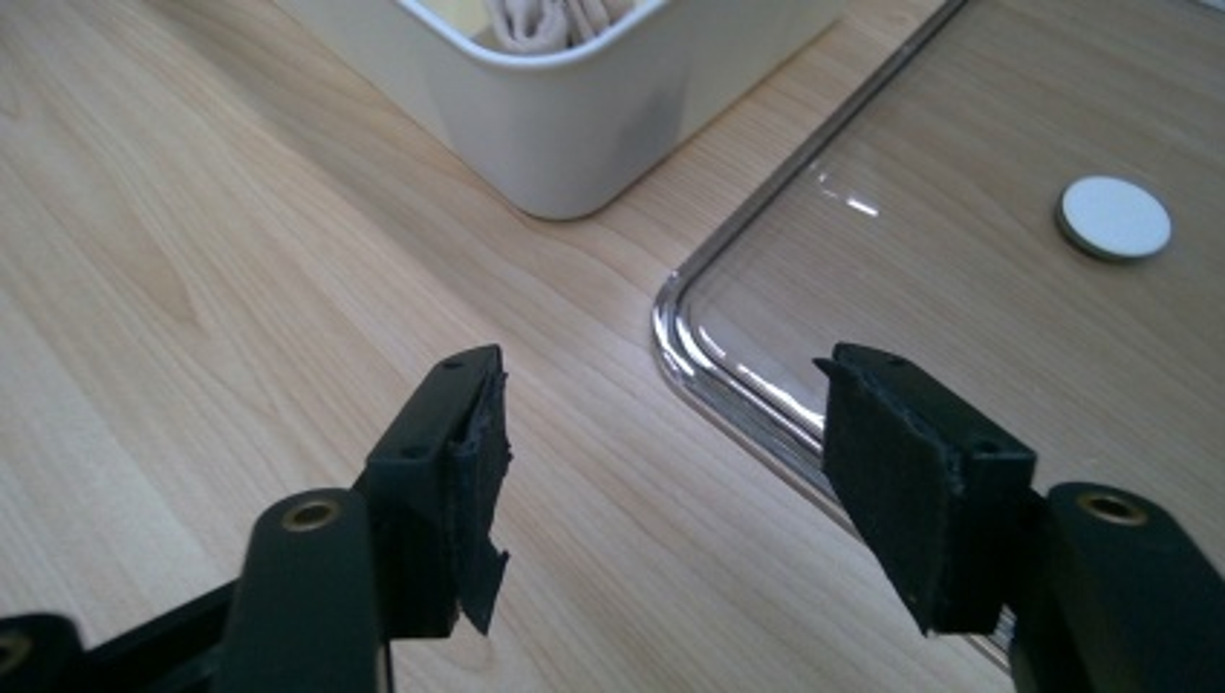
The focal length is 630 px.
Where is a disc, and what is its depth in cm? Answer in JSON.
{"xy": [1110, 215], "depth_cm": 22.1}
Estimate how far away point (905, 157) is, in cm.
24.1
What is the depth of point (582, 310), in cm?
21.5
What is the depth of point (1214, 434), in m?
0.19
